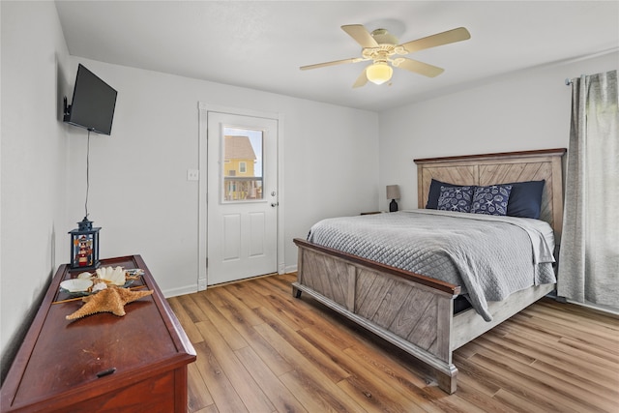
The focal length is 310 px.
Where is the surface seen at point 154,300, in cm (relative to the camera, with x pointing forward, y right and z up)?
(134, -68, -41)

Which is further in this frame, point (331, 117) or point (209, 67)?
point (331, 117)

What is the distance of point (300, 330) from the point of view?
2416 millimetres

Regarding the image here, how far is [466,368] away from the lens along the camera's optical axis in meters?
1.91

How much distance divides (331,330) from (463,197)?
2156 mm

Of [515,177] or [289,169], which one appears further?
[289,169]

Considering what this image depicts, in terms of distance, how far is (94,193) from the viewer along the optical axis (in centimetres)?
280

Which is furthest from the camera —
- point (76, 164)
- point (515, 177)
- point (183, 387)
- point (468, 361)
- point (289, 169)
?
point (289, 169)

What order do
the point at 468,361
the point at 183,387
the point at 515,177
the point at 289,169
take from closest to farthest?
1. the point at 183,387
2. the point at 468,361
3. the point at 515,177
4. the point at 289,169

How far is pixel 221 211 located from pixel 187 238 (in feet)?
1.54

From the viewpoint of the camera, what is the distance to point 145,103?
119 inches

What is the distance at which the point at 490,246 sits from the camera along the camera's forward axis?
82.6 inches

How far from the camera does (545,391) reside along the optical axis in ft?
5.57

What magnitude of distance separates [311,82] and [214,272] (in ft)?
7.90

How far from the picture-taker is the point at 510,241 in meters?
2.27

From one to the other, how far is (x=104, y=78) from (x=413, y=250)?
3.08m

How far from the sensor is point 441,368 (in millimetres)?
1714

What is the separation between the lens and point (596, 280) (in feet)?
9.02

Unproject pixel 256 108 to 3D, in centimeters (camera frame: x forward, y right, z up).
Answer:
(371, -64, 119)

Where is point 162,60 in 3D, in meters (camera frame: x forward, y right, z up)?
(2.80, -1.34, 1.34)

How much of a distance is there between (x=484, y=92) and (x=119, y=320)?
13.4 feet

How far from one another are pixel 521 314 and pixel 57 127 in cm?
390

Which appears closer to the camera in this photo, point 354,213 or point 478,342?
point 478,342
